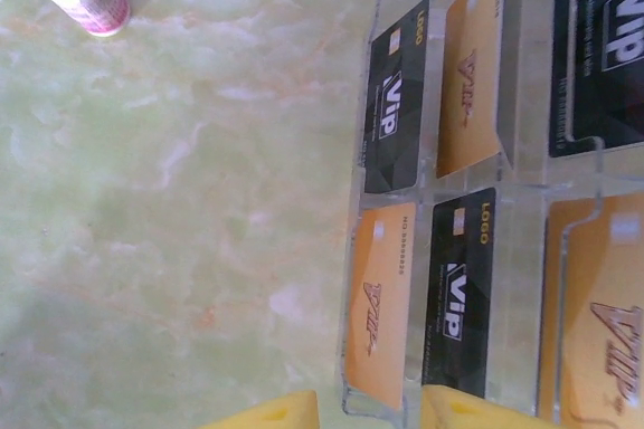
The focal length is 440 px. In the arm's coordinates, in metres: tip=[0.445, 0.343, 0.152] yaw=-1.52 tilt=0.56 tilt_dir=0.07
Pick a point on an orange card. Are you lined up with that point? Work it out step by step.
Orange card: pixel (375, 310)
Going straight down, the gripper lands at: (372, 347)
Error right in the picture ≈ 0.002 m
Error up in the picture ≈ 0.017 m
Picture right, in the arm's axes = (cos(yaw), sin(yaw)) = (cos(-1.52), sin(-1.52)) = (0.051, -0.999)
Picture up, in the arm's axes = (-sin(yaw), cos(yaw)) = (0.999, 0.051)
Move = error right · picture right + error up · picture up = 0.002 · (0.051, -0.999) + 0.017 · (0.999, 0.051) = (0.017, -0.001) m
New position = tip + move = (0.445, 0.343) + (0.017, -0.001) = (0.462, 0.342) m
Distance to move = √(0.017² + (-0.001)²) = 0.017 m
Lined up (within 0.02 m)? 0.017 < 0.02, so yes
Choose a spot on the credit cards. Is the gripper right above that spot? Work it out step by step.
Credit cards: pixel (626, 36)
Going straight down, the gripper lands at: (372, 347)
Error right in the picture ≈ 0.085 m
Error up in the picture ≈ 0.105 m
Picture right, in the arm's axes = (cos(yaw), sin(yaw)) = (cos(-1.52), sin(-1.52)) = (0.051, -0.999)
Picture up, in the arm's axes = (-sin(yaw), cos(yaw)) = (0.999, 0.051)
Move = error right · picture right + error up · picture up = 0.085 · (0.051, -0.999) + 0.105 · (0.999, 0.051) = (0.109, -0.080) m
New position = tip + move = (0.445, 0.343) + (0.109, -0.080) = (0.554, 0.263) m
Distance to move = √(0.109² + (-0.080)²) = 0.135 m
Lined up (within 0.02 m)? 0.135 ≥ 0.02, so no
